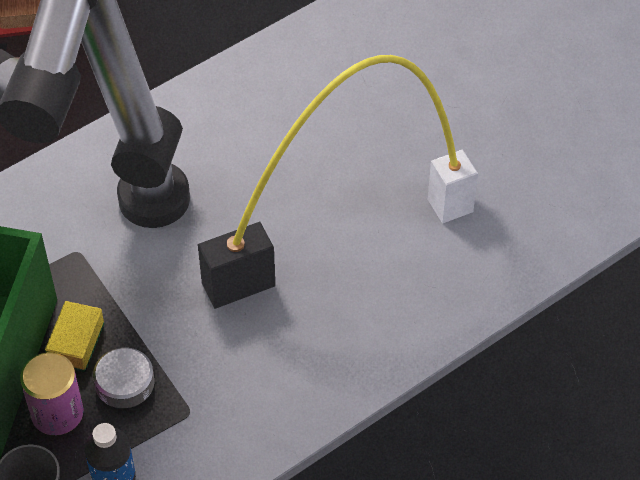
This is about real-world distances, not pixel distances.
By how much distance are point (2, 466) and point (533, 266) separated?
84.1cm

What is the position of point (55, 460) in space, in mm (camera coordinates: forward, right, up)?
(2189, -353, -294)

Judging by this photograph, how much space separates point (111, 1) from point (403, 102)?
2.085 ft

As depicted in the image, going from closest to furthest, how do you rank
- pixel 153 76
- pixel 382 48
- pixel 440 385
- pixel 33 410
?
pixel 33 410, pixel 382 48, pixel 440 385, pixel 153 76

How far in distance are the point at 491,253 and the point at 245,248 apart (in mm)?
388

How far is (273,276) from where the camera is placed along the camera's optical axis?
2431mm

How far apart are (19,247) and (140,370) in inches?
9.61

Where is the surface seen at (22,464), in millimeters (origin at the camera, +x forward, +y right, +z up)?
(2225, -403, -304)

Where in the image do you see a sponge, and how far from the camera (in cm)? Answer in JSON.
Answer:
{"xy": [76, 333], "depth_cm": 235.9}

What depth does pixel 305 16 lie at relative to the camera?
2.774m

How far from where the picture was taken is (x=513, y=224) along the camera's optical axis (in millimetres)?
2523

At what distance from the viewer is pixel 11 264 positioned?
93.02 inches

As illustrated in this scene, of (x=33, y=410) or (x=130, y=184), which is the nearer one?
(x=33, y=410)

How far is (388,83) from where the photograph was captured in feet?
8.819

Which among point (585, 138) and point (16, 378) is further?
point (585, 138)

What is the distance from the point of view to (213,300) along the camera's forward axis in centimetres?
241.4

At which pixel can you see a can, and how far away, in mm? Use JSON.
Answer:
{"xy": [52, 393], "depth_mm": 2221}

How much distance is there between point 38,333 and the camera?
7.778ft

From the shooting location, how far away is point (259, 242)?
2.374m
